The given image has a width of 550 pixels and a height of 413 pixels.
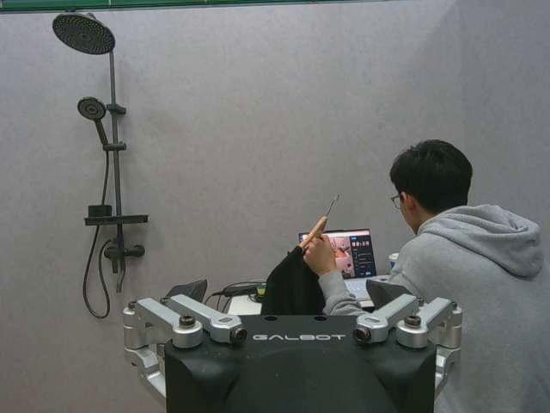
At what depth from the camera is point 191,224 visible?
172.8cm

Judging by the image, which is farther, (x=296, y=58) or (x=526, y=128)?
(x=296, y=58)

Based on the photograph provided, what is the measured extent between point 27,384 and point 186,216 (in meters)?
1.173

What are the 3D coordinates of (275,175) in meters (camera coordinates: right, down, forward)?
(0.020, -0.175, 1.741)

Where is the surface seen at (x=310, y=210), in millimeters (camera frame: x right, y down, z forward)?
(202, 7, 1747)

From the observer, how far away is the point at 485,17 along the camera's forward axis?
5.173 ft

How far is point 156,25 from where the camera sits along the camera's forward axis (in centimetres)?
172.2

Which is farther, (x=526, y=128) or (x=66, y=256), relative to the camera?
(x=66, y=256)

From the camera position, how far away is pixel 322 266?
89.5 centimetres

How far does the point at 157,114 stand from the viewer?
1723mm

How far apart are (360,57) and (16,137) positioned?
181.6 centimetres

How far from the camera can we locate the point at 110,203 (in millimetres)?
1710

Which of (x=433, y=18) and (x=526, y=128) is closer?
(x=526, y=128)

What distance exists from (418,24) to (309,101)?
712mm

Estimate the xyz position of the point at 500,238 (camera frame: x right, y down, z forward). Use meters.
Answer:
(0.465, 0.061, 0.679)

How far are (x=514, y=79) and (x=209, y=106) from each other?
1.391 m

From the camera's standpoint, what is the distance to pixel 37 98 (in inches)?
67.02

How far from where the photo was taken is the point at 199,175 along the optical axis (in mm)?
1730

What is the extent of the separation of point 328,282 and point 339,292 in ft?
0.131

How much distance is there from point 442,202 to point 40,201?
182.1cm

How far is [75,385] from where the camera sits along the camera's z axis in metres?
1.704
